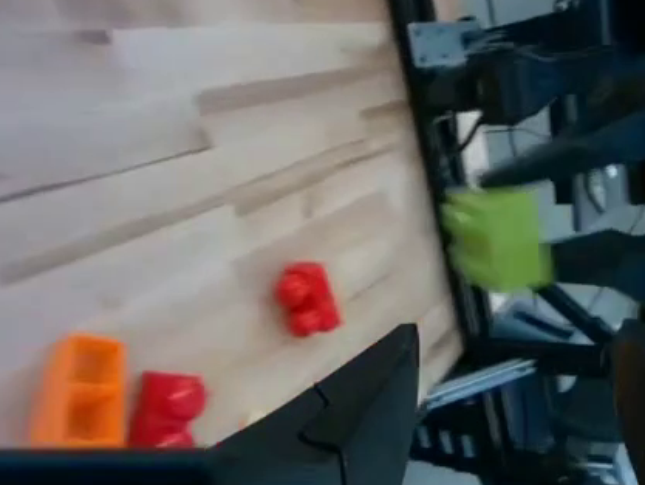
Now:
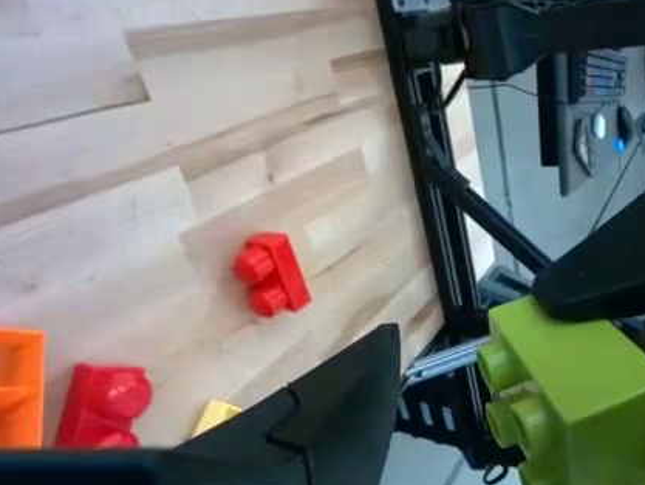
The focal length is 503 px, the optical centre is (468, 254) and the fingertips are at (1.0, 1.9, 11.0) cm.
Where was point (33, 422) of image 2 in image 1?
[112, 420]
